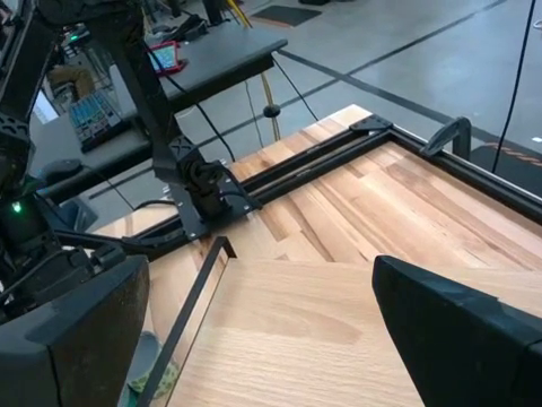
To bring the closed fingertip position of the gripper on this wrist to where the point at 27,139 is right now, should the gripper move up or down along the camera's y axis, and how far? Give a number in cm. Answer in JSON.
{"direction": "up", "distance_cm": 8.9}

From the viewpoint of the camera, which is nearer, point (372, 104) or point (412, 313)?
point (412, 313)

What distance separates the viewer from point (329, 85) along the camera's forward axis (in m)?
2.964

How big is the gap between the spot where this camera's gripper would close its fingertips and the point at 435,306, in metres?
0.045

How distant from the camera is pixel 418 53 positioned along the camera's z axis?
2.937 metres

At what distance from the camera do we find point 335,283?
337mm

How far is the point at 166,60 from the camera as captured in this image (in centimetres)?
103.3

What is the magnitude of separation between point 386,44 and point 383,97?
0.932 metres

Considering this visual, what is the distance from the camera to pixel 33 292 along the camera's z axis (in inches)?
14.53

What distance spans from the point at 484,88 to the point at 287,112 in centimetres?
124.5

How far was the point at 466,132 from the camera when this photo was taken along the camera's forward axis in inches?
25.92

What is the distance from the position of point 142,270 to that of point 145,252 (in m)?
0.579

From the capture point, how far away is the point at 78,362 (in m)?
0.063

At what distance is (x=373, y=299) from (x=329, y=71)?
121.88 inches

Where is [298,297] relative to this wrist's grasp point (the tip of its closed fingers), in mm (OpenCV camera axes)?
(25, 67, 227)

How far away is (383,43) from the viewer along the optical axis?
327.1 centimetres

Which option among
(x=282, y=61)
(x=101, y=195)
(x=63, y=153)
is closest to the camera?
(x=63, y=153)

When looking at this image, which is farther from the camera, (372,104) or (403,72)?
(403,72)

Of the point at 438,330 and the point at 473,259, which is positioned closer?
the point at 438,330

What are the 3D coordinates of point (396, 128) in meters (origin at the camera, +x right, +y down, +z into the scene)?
(0.237, -0.143, 0.726)

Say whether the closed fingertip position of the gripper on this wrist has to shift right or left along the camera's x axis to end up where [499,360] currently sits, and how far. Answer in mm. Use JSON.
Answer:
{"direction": "right", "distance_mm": 42}

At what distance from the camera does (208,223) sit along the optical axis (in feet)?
2.165

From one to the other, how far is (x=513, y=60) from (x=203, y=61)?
2.320 metres

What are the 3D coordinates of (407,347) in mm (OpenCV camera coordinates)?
(34, 36, 95)

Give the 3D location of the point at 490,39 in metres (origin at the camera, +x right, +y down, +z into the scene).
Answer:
(1.560, -1.177, 2.788)

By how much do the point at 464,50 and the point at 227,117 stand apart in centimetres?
179.6

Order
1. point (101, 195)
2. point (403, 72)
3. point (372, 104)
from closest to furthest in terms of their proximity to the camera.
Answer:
point (101, 195), point (372, 104), point (403, 72)
